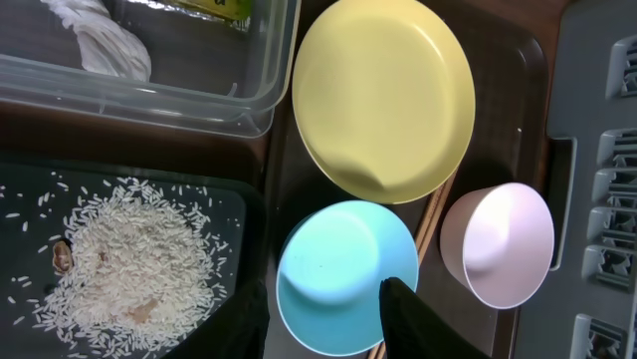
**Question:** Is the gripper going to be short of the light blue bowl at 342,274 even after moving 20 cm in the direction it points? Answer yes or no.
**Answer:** no

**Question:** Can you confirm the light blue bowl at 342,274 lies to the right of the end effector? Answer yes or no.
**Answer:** yes

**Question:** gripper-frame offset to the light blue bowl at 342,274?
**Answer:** right by 2.0 cm, down by 13.3 cm, forward by 15.4 cm

